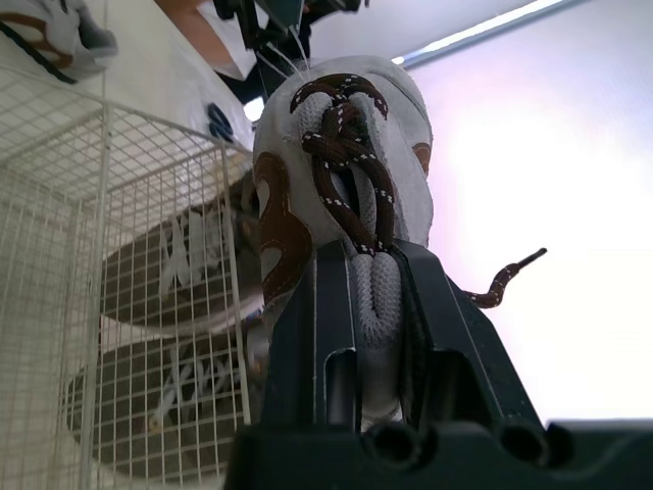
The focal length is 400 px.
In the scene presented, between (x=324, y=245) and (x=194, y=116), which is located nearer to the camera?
(x=324, y=245)

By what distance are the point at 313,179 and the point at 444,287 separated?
0.04 m

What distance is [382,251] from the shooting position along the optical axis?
0.08 metres

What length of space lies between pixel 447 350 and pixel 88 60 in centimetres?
45.9

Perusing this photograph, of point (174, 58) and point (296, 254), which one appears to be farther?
point (174, 58)

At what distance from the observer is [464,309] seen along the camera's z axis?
0.07 meters

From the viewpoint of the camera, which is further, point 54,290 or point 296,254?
point 54,290

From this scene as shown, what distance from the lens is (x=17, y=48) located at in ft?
1.22

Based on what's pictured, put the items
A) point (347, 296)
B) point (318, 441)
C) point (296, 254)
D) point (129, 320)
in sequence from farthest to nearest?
point (129, 320), point (296, 254), point (347, 296), point (318, 441)

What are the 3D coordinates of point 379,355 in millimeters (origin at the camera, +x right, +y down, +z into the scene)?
(10, 21, 71)

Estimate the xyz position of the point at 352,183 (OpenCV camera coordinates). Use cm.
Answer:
(0.6, -1.4, 9.5)

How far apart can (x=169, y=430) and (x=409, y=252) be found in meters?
0.21

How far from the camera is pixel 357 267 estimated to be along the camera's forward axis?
0.259 feet

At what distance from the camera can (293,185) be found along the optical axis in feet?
0.33

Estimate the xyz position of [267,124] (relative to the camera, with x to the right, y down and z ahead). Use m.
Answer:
(-0.017, -0.033, 0.115)

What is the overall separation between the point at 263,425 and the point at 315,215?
2.00 inches

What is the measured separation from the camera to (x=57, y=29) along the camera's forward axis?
1.192 feet

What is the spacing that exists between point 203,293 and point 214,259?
0.077ft

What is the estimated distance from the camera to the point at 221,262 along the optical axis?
0.26 metres

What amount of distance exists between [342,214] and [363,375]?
3.4 centimetres

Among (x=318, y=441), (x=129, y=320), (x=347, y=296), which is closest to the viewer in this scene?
(x=318, y=441)

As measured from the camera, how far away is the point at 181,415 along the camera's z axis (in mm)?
229

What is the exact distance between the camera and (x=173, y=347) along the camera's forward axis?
0.25 meters
